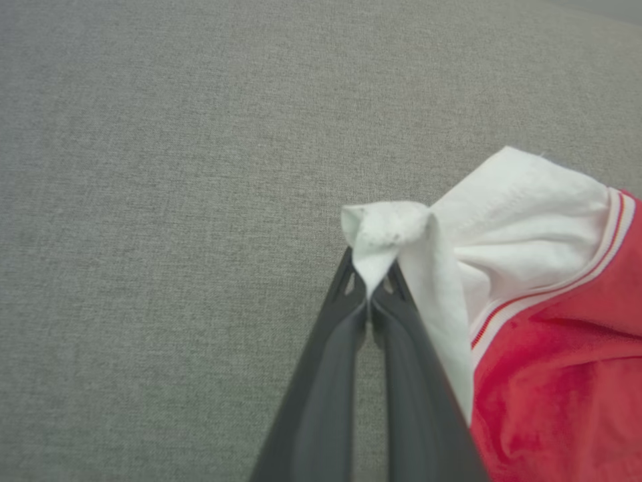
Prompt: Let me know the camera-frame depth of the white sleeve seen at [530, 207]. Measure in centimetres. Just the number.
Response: 12.4

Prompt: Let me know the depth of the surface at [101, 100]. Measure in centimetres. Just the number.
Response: 20.2

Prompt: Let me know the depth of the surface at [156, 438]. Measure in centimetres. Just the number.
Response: 14.1

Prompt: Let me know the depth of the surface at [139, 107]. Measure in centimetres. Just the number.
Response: 20.0

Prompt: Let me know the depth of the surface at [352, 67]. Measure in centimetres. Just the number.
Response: 22.3

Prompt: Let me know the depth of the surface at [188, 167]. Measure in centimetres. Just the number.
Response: 18.4

